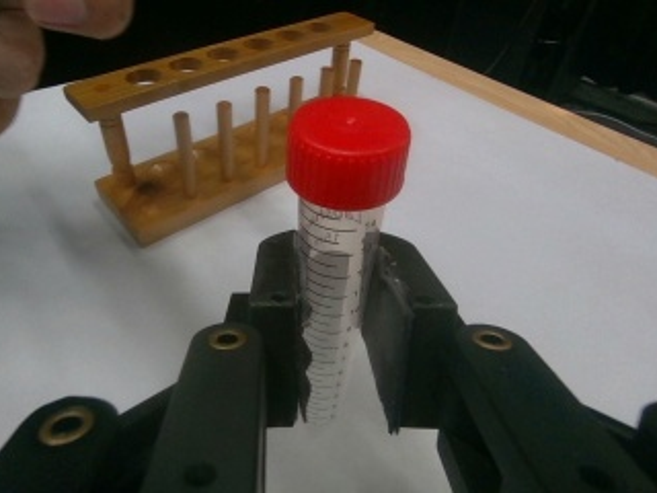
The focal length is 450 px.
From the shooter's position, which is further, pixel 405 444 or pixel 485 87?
pixel 485 87

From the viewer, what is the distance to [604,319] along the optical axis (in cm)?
27.3

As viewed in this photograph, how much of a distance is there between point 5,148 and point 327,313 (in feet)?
1.238

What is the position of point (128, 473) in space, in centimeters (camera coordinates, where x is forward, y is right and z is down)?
(5.8, -2.7, 3.1)

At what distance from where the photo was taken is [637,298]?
0.943 ft

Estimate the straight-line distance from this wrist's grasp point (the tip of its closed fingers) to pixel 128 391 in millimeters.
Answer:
151

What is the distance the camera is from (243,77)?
465mm

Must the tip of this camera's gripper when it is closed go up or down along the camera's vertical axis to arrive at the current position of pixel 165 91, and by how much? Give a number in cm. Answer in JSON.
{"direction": "up", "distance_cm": 10.0}

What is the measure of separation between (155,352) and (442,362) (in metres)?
0.188

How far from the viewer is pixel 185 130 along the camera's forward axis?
262 millimetres

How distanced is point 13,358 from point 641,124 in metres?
2.165

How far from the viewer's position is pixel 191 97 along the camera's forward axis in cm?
42.3

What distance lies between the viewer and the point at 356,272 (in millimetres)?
82

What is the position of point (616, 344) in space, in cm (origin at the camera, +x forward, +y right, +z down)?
(26.1, 15.9, 5.4)

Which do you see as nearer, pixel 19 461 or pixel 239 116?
pixel 19 461

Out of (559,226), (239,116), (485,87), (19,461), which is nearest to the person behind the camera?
(19,461)

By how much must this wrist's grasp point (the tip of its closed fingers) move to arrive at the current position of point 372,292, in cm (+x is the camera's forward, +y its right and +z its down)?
(-2.3, 1.0, 0.3)

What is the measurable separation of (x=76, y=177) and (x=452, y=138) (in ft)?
1.036

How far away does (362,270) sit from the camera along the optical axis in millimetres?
83

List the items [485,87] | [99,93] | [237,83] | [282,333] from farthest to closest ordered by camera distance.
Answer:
[485,87] > [237,83] > [99,93] > [282,333]

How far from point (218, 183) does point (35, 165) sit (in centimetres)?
15.5

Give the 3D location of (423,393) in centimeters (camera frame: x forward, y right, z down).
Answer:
(8.1, 1.7, 2.6)

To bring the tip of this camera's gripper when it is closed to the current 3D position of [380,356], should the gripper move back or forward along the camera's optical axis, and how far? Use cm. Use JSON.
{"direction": "back", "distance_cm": 2.3}

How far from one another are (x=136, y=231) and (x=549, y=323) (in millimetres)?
253

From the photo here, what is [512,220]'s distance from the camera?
33.2 centimetres

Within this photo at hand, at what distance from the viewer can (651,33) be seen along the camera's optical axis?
1.801 metres

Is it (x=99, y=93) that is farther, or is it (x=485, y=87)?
(x=485, y=87)
